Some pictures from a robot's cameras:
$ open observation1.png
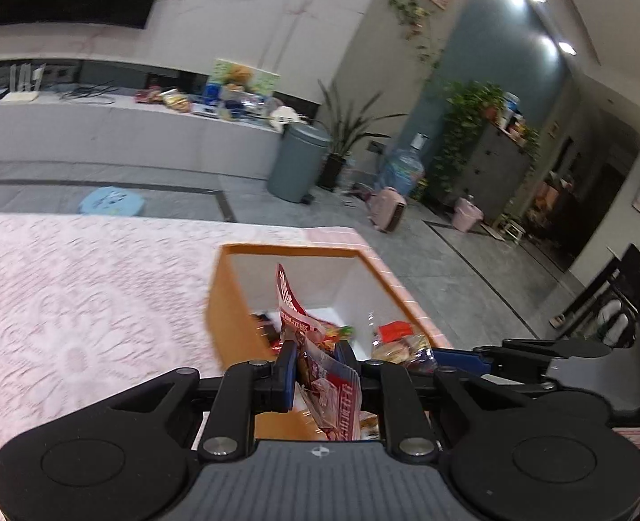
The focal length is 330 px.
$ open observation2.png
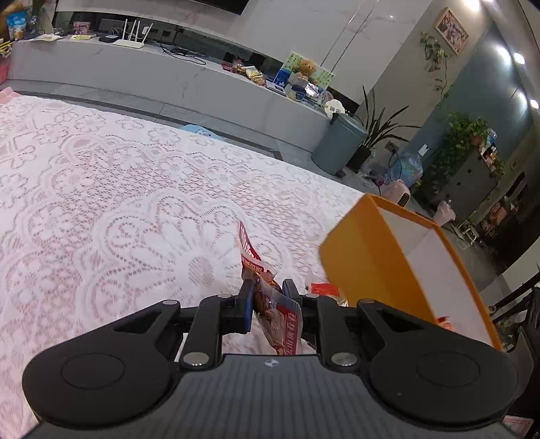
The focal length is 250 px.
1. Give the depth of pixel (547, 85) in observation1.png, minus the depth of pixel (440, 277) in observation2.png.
2.30 metres
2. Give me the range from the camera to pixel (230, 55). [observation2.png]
1.44 metres
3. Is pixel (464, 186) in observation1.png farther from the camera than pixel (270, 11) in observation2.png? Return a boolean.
true
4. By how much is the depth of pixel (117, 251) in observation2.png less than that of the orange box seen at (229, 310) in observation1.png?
0.12 metres
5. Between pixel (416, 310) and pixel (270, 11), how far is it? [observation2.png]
1.76 metres
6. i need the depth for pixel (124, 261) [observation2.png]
0.21 metres
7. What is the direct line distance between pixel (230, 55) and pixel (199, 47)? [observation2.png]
0.22 metres
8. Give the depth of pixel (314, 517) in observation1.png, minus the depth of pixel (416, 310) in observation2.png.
-0.16 metres
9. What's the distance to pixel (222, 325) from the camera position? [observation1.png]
0.35 metres
